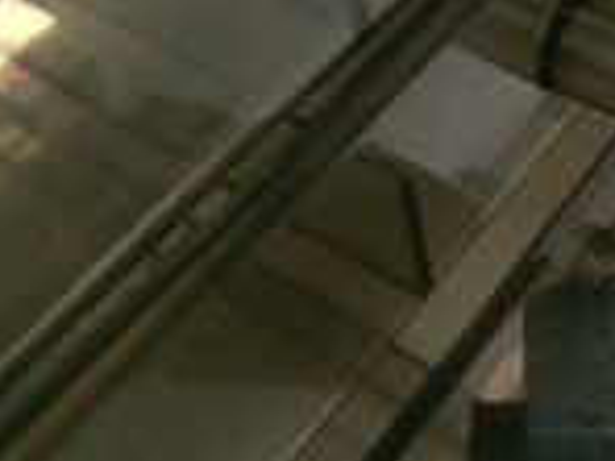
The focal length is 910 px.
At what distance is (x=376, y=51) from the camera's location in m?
0.063

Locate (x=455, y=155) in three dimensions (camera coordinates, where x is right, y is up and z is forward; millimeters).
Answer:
(13, 6, 77)

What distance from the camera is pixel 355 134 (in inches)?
2.48

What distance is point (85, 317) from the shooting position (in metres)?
0.052

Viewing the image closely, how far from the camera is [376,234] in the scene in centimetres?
7.2

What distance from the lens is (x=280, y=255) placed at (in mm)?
62

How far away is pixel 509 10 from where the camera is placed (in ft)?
0.240

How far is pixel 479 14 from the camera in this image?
0.069 meters

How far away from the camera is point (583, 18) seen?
7.9 cm

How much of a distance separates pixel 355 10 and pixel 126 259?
0.069 feet

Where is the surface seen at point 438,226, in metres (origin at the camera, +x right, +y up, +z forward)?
(0.012, 0.000, 0.081)

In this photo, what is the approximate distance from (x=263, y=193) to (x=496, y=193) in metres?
0.036

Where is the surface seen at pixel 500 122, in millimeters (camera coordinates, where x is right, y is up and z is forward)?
(18, 10, 82)

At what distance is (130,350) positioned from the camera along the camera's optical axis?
0.054 meters
